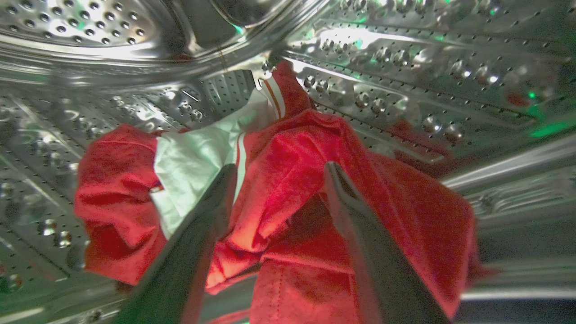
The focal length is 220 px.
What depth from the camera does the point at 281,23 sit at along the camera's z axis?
0.289m

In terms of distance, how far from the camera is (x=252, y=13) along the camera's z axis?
0.911ft

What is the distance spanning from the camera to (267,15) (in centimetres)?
28.3
